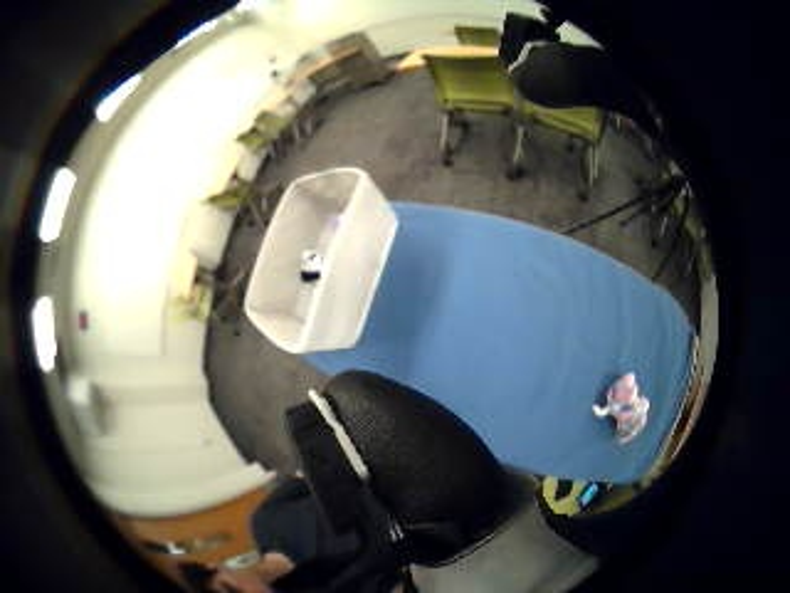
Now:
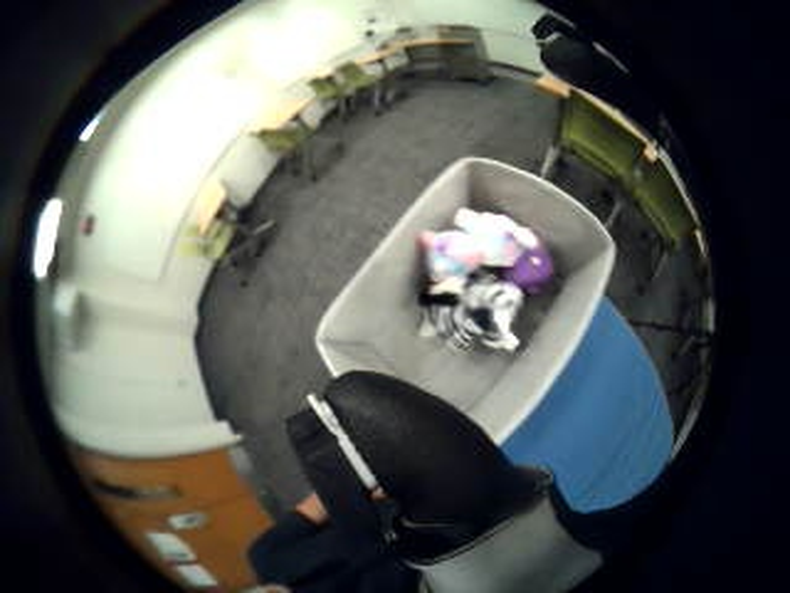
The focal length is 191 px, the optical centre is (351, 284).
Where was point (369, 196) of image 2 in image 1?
hidden
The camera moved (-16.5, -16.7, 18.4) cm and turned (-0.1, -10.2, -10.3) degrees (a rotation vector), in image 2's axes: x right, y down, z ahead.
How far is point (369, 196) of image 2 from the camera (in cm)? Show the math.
Match in image 1: hidden, so can't triangulate
Estimated depth ~ 167.6 cm
